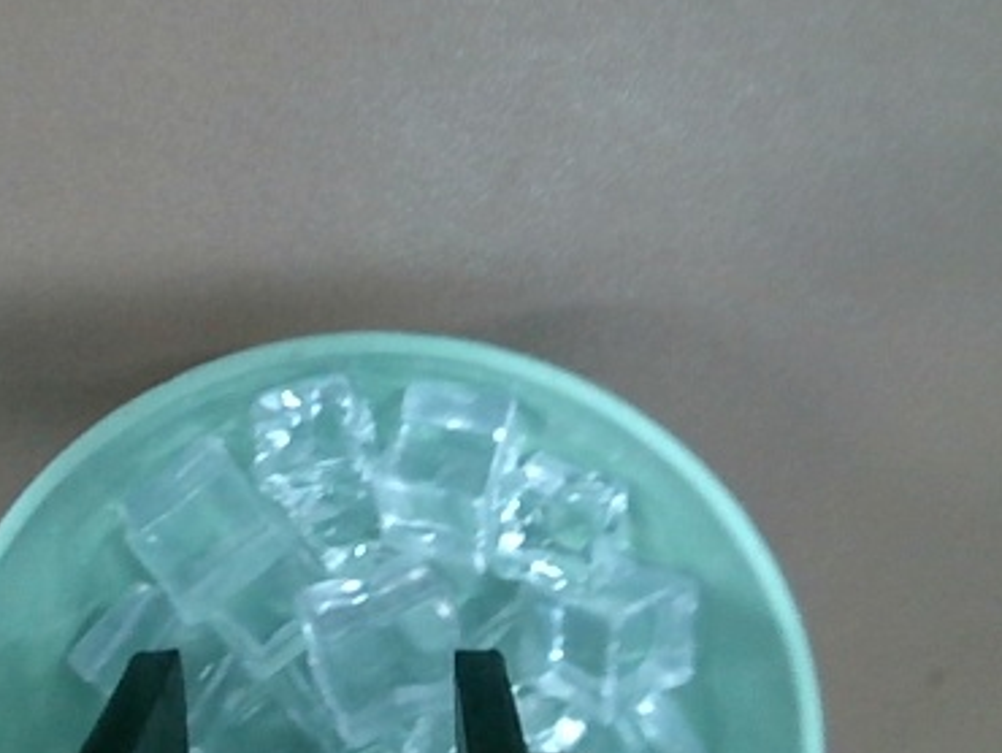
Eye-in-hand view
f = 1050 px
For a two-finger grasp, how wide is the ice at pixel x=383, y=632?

2.6 cm.

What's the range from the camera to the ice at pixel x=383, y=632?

17.9 cm.

